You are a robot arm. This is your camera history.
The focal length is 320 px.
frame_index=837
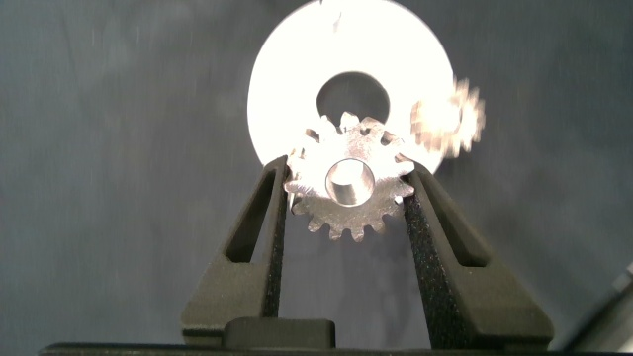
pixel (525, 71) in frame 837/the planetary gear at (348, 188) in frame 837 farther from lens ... pixel (525, 71) in frame 837
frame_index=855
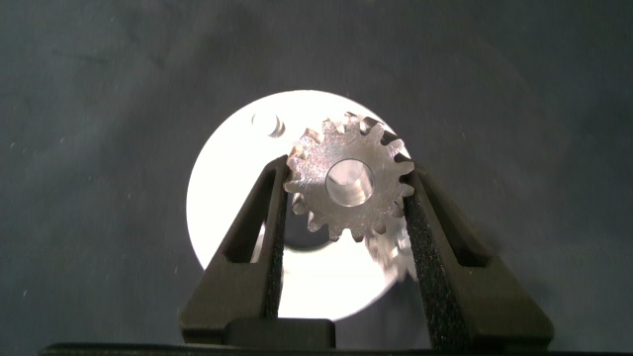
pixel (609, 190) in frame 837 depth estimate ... 23.0cm
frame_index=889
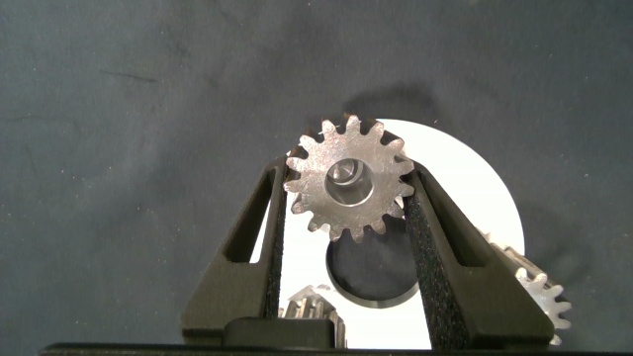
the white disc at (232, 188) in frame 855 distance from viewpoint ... 18.6cm
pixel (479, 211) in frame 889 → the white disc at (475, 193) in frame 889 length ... 0.9cm
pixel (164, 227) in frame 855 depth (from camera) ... 19.5cm
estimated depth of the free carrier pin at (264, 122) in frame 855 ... 18.0cm
